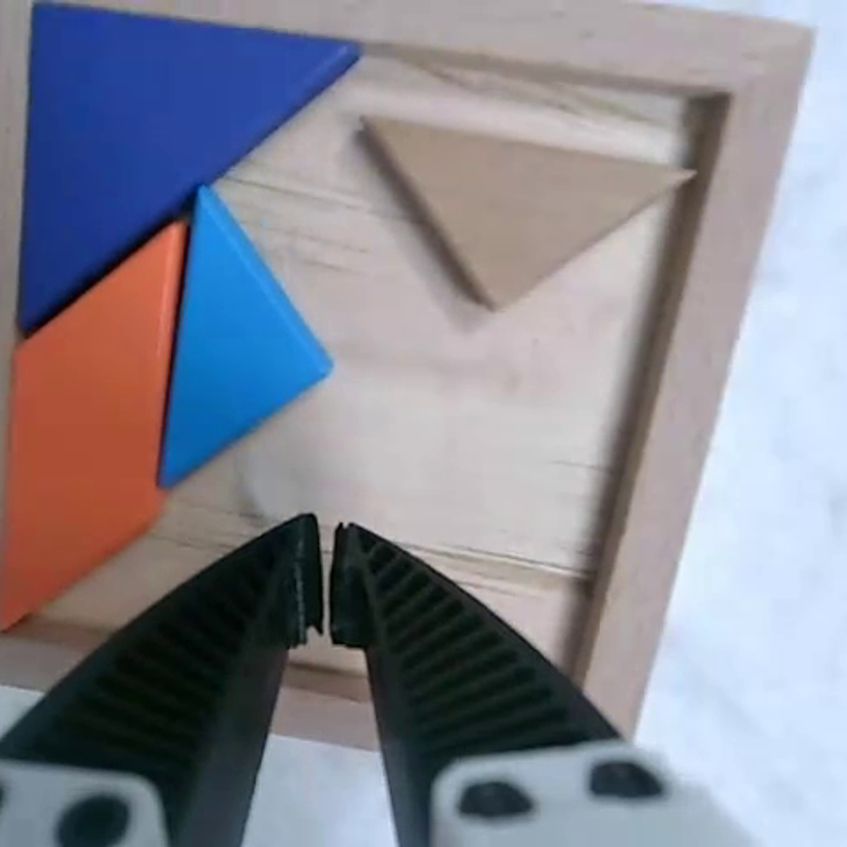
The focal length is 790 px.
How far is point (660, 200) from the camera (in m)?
0.12
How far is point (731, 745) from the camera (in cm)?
14.5
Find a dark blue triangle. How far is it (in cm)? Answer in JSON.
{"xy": [147, 104], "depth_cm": 12.2}
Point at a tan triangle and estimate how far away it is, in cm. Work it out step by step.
Location: (512, 207)
Edge pixels: (502, 305), (530, 143)
Size in pixels = √((530 - 502)² + (305 - 143)²) = 164 px
True size ≈ 2.5 cm
Distance from the camera = focal length × true size / size in pixels = 790 × 2.5 / 164 = 12.0 cm
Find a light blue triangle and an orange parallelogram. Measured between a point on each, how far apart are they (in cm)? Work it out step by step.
Light blue triangle: pixel (246, 357), depth ≈ 12.9 cm
Orange parallelogram: pixel (92, 371), depth ≈ 13.3 cm
Difference across the image ≈ 2.6 cm
Depth difference = 13.3 - 12.9 = 0.4 cm
Total distance = √(difference across the image² + depth difference²) = √(2.6² + 0.4²) = 2.6 cm
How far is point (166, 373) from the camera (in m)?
0.13
